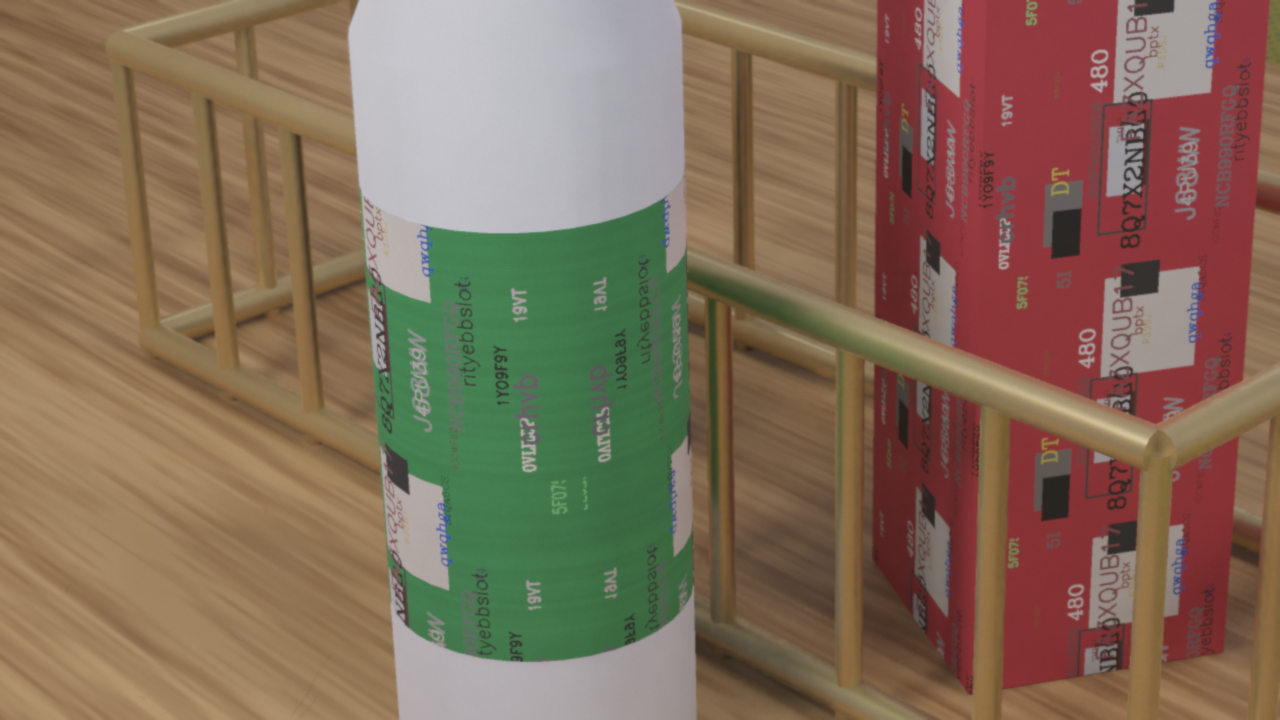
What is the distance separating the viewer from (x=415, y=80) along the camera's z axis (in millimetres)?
597

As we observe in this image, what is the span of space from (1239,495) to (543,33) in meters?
0.31

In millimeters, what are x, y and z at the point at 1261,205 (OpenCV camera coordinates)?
(165, -41, 726)

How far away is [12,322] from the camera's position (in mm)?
946

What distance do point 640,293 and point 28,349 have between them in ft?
1.20

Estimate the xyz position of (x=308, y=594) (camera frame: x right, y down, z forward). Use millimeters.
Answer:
(-93, 66, 766)

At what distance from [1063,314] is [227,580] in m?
0.26

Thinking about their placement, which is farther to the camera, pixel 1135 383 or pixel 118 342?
pixel 118 342

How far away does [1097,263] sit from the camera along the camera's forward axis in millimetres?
665

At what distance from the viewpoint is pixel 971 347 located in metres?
0.67

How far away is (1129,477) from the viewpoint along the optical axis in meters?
0.69

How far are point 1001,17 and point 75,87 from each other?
0.63m

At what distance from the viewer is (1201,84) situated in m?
0.65

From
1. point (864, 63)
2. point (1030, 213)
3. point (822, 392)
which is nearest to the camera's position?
point (1030, 213)

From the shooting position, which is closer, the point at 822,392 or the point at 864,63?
the point at 864,63

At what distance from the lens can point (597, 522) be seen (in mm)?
640

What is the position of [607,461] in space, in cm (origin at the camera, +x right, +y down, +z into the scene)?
(-0.8, 2.4, 63.5)

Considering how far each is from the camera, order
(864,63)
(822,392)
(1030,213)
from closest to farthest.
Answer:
(1030,213) < (864,63) < (822,392)

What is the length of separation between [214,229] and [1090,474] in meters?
0.31

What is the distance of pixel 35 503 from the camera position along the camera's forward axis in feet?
2.69

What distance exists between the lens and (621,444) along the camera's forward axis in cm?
63.5

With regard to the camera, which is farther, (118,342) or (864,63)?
(118,342)

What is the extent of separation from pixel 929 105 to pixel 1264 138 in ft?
1.43
